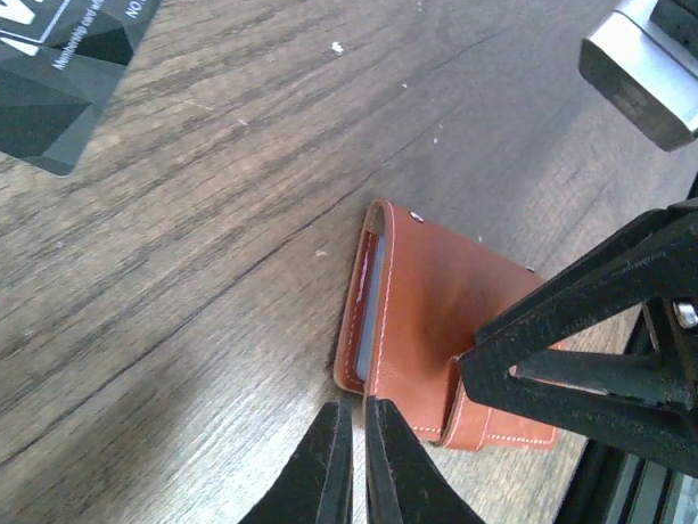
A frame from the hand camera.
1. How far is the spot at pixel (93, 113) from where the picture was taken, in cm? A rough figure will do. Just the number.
12
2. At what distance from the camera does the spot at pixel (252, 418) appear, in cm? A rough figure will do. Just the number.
13
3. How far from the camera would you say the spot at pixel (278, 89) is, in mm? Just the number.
160
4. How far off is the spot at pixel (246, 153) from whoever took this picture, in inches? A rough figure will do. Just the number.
6
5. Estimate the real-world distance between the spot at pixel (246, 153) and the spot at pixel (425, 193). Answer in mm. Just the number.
80
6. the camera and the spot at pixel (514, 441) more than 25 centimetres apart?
No.
